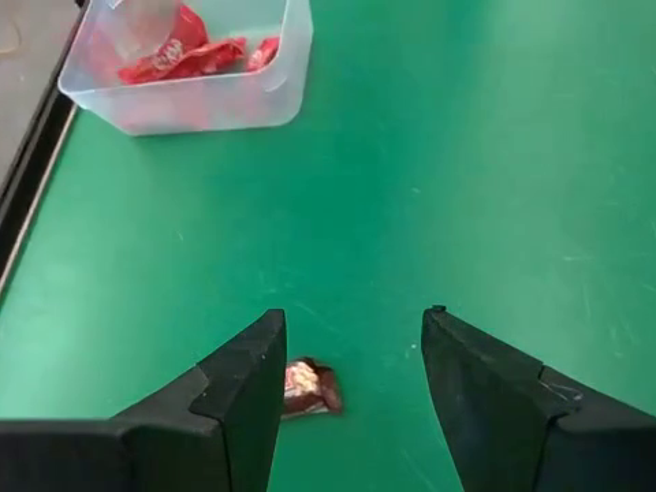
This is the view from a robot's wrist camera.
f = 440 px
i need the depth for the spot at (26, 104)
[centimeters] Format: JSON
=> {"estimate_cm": 180.9}
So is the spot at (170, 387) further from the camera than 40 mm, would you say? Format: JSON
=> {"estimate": true}
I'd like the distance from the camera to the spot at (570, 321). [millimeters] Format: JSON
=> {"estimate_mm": 239}
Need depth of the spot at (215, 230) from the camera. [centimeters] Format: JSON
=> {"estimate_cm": 31.8}
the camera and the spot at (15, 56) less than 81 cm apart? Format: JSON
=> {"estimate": false}
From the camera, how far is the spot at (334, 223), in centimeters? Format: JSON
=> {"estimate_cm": 29.7}
